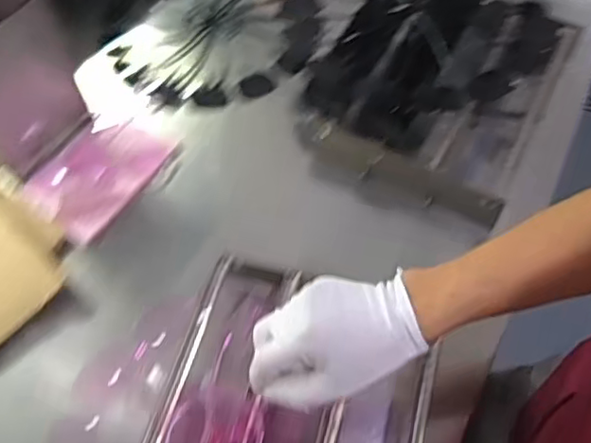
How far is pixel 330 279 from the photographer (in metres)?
0.496

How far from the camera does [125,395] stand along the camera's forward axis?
25.92 inches

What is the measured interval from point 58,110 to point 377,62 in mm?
429

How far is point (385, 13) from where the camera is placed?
2.484ft

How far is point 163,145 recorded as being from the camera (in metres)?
0.804

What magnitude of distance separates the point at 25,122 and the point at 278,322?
512mm

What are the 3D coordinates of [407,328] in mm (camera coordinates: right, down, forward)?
(83, 80, 450)

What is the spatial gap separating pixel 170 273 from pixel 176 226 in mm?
73

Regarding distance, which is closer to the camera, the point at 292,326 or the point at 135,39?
the point at 292,326

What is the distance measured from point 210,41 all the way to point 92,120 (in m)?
0.213

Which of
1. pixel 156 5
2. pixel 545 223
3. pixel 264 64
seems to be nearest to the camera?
pixel 545 223

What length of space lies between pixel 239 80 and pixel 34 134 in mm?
281

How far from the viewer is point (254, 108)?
82.2 cm

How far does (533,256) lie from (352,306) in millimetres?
136

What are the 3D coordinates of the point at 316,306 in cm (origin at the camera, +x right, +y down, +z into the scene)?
(1.6, 6.4, 45.8)

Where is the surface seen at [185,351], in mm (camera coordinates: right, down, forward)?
(-105, 124, 575)

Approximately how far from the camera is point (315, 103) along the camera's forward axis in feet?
2.422

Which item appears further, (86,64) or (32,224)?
(86,64)

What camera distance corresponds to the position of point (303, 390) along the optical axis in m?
0.453

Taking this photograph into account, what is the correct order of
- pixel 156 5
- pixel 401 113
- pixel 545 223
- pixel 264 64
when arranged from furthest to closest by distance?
pixel 156 5, pixel 264 64, pixel 401 113, pixel 545 223

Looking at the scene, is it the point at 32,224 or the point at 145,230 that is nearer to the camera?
the point at 32,224

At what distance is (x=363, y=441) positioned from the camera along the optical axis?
60.3 centimetres

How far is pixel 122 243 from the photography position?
35.89 inches
